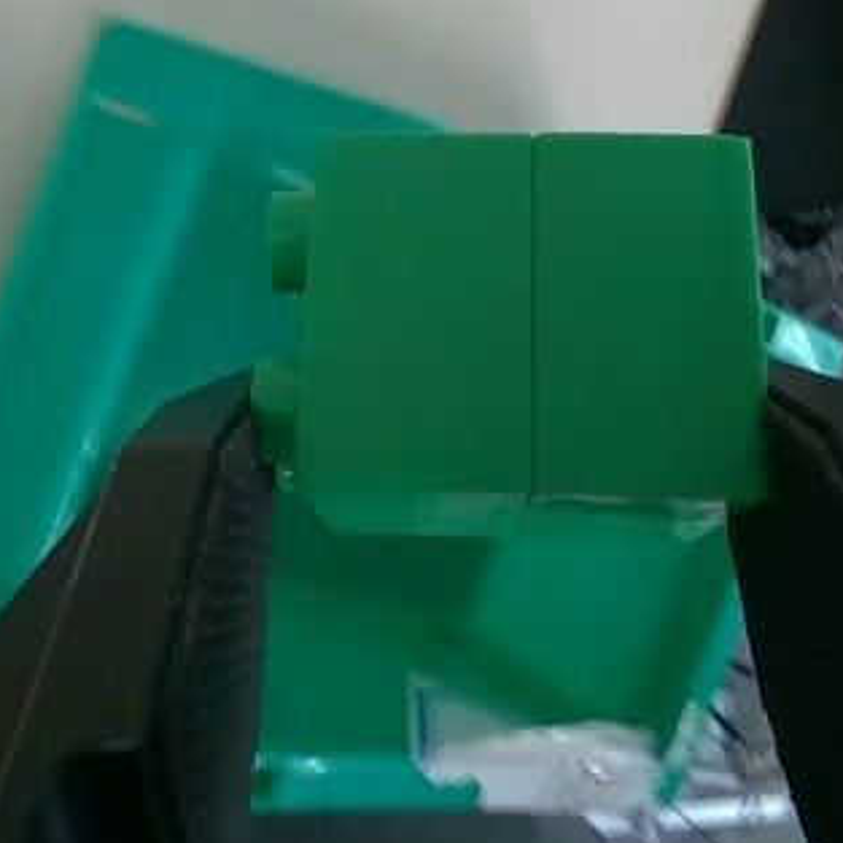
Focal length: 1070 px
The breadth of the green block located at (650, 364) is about 1.9 cm.
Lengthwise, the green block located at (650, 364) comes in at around 3.3 cm.
